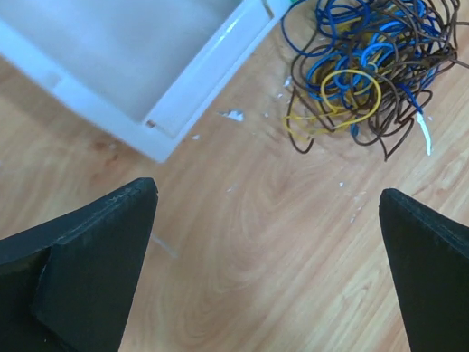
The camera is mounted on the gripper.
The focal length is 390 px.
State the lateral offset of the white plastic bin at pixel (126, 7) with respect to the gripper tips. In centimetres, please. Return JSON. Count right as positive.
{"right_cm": -8.8}
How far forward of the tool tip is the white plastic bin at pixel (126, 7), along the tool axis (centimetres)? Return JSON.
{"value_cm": 13.3}
